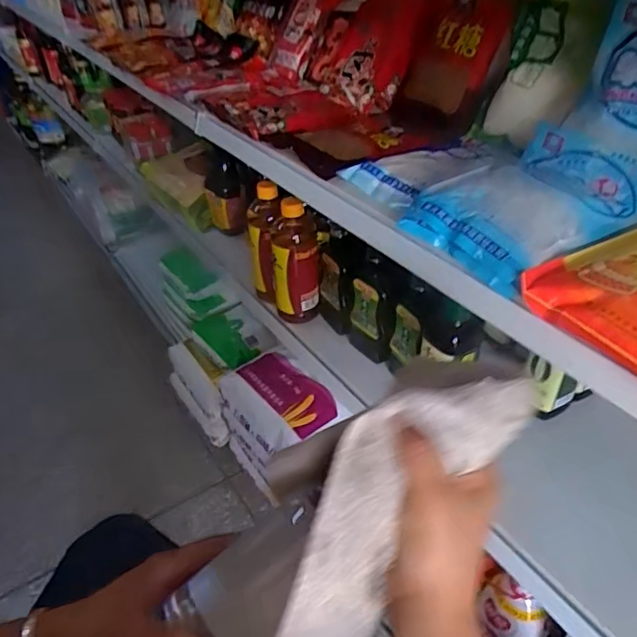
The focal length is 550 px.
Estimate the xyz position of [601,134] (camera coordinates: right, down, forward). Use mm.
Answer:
(290, -188, 564)

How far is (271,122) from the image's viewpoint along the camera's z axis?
0.850 metres

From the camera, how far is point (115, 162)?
1940 millimetres

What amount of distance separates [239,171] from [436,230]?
0.674m

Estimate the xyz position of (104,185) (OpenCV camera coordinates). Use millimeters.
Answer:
(-820, -510, 2120)

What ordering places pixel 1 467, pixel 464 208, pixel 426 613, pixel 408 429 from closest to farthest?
pixel 426 613 < pixel 408 429 < pixel 464 208 < pixel 1 467

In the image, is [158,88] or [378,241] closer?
[378,241]

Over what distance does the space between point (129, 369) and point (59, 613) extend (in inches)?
56.81

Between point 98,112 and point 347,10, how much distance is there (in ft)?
3.896

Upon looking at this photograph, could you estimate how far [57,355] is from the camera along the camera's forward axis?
6.482 ft

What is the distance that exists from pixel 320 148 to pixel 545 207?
359mm

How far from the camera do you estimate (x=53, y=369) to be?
193.4cm

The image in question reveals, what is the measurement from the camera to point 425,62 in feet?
2.753

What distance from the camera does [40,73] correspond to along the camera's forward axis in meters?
2.386

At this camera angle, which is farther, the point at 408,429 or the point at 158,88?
the point at 158,88

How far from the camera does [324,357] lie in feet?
3.240

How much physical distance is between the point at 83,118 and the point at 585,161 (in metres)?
1.961

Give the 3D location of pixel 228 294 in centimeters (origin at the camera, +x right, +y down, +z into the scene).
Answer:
(-22.2, -5.9, 135.7)

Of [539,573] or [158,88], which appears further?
[158,88]

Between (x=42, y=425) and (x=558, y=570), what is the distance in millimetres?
1605

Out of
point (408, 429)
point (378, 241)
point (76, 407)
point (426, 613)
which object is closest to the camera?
point (426, 613)

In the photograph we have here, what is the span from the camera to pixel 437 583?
28.2cm

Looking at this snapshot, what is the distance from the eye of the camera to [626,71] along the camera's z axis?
557 millimetres
